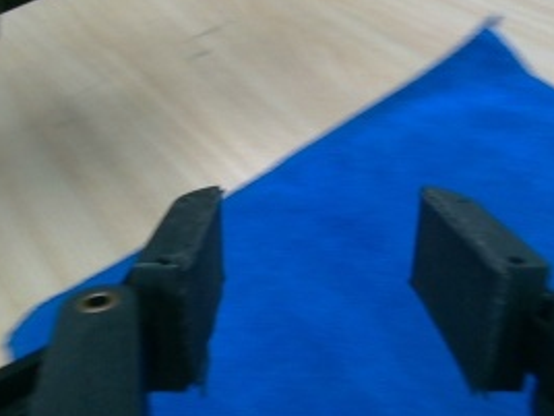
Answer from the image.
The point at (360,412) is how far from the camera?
approximately 0.160 metres
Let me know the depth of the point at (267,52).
approximately 0.298 metres
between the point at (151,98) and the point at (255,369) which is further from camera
the point at (151,98)
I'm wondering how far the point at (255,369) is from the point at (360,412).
approximately 0.041 metres
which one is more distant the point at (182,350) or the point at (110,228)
the point at (110,228)
